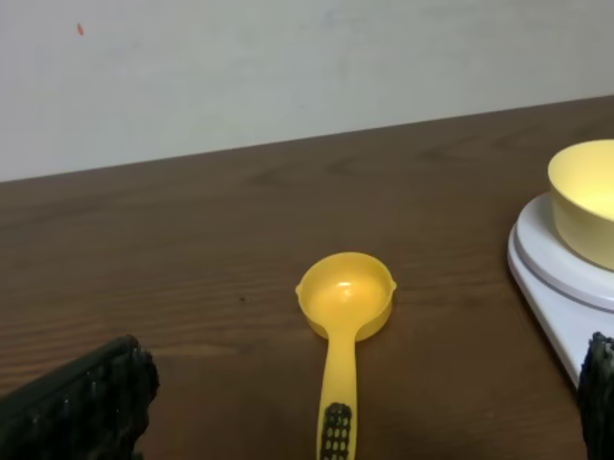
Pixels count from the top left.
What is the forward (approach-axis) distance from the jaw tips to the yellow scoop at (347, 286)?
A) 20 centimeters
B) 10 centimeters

A

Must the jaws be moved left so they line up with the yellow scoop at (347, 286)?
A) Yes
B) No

A

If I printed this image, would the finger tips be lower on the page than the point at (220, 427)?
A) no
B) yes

A

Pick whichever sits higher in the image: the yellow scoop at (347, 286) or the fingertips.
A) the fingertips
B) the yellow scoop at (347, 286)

B

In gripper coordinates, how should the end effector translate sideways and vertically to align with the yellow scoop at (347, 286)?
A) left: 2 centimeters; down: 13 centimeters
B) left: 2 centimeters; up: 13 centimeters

A

